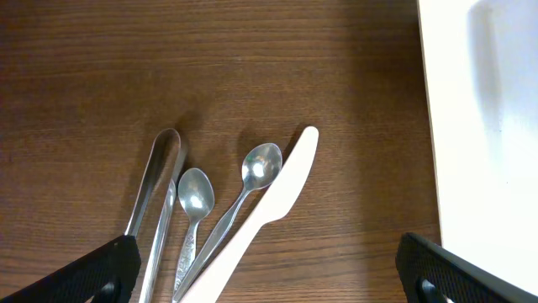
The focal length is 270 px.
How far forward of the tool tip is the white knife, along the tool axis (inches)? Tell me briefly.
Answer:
3.9 inches from the fingertips.
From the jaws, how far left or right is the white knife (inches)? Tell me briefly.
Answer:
Approximately 0.2 inches right.
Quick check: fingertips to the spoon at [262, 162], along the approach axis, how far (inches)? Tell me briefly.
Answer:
4.1 inches or so.
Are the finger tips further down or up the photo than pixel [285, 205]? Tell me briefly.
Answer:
The finger tips are further down in the photo.
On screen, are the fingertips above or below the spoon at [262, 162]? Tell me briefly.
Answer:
The fingertips appear below the spoon at [262, 162] in the photo.
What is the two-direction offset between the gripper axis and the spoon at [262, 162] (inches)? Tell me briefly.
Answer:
The gripper should go 0.2 inches left and 0.8 inches down.
